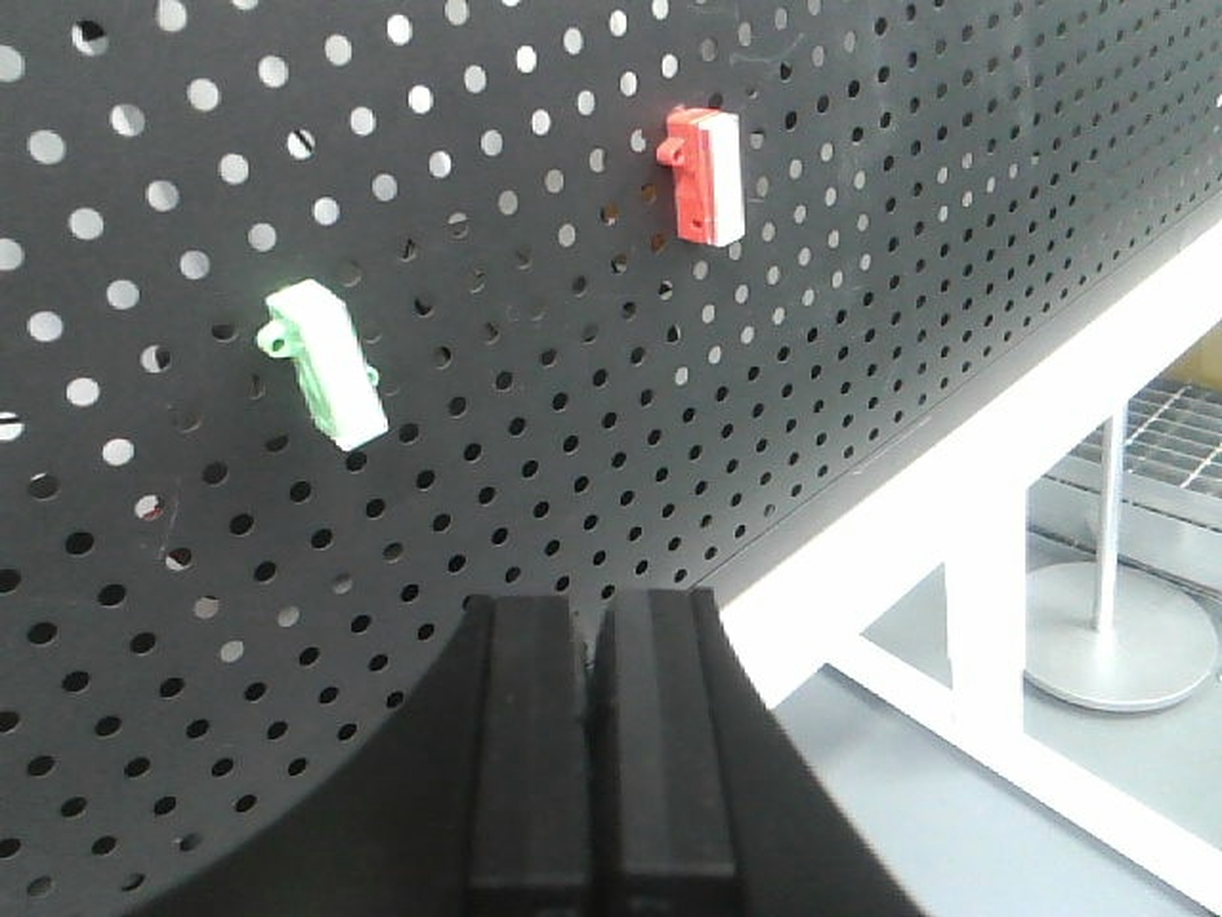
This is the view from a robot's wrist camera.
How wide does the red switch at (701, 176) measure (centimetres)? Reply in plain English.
Close to 2.0 cm.
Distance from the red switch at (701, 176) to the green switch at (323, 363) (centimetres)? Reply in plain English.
Looks like 12.4 cm.
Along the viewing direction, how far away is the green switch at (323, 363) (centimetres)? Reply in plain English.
It's 21.7 cm away.
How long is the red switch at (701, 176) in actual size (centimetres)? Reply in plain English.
It comes to about 3.9 cm.
